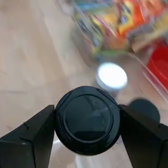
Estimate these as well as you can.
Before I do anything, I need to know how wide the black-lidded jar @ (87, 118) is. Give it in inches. 1.5 inches
